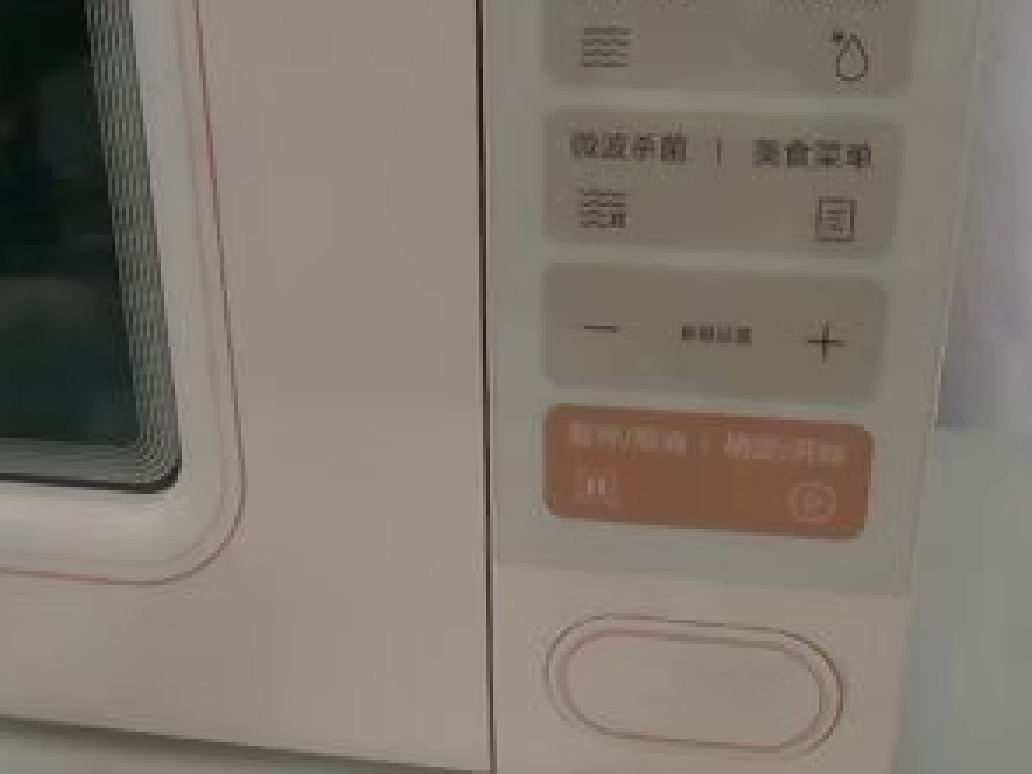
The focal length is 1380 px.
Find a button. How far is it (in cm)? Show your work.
Location: (631, 677)
Edge pixels: (547, 669), (842, 701)
Apparent span = √((842 - 547)² + (701 - 669)²) = 297 px
True span ≈ 5.8 cm
Depth = focal length × true span / apparent span = 1380 × 5.8 / 297 = 26.9 cm
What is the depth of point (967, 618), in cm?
37.3
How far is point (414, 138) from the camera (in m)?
0.233
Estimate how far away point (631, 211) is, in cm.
23.1
